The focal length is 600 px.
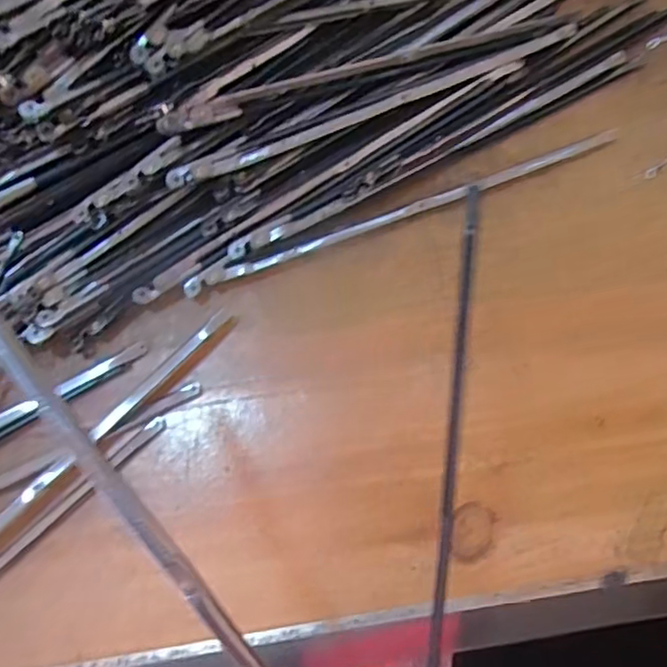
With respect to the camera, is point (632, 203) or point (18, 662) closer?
point (18, 662)

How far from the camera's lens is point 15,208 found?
227mm

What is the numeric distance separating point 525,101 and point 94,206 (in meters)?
0.18

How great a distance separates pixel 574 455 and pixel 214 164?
0.558 feet

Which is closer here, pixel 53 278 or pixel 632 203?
pixel 53 278

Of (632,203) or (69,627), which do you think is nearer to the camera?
(69,627)

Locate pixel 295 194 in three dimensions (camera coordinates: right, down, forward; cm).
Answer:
(-1.5, -5.6, 24.2)

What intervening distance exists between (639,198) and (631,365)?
2.83 inches

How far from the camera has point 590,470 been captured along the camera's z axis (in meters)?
0.22

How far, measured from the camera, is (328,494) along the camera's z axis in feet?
0.73

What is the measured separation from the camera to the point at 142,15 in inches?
8.46

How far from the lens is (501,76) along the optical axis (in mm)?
259

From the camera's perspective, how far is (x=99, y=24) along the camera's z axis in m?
0.21

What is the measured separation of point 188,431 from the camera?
0.744ft

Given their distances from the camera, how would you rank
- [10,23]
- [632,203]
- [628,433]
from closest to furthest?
[10,23]
[628,433]
[632,203]

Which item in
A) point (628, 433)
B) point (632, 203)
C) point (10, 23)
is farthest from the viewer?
point (632, 203)

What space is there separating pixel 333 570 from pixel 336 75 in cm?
19.4

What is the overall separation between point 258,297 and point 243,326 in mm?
13

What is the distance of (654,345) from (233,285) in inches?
6.57

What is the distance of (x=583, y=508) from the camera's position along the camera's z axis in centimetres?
21.8

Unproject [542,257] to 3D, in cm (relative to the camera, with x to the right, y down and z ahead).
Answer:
(8.4, -3.0, 24.2)

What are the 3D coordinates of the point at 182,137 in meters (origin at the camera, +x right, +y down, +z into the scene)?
(-0.056, -0.073, 0.225)

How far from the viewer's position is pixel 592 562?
212 millimetres
